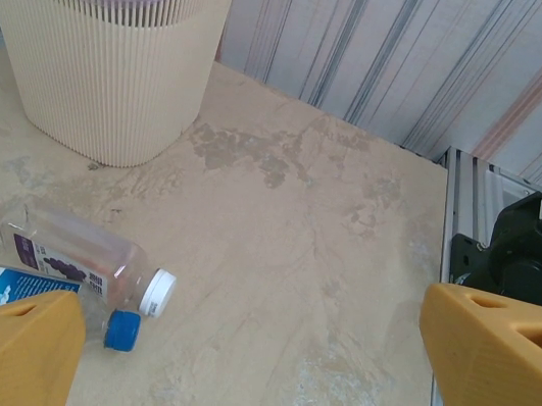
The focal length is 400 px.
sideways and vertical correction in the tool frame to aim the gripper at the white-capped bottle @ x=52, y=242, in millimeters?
left: 167 mm and down: 141 mm

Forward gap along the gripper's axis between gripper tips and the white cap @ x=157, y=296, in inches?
7.2 in

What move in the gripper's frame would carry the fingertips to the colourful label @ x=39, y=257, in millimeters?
left: 185 mm, down: 161 mm and forward: 206 mm

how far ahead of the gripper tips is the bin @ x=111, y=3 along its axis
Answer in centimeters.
27.7 cm

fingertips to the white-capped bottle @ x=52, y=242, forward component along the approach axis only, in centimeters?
20.2 cm

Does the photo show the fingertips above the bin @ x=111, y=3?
no

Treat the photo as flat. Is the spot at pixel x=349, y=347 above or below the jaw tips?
below

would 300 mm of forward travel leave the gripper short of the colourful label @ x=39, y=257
no

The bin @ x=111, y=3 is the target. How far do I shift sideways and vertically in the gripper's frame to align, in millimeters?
left: 112 mm and up: 44 mm

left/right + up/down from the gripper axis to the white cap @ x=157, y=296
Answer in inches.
left: 3.0 in and down: 7.2 in

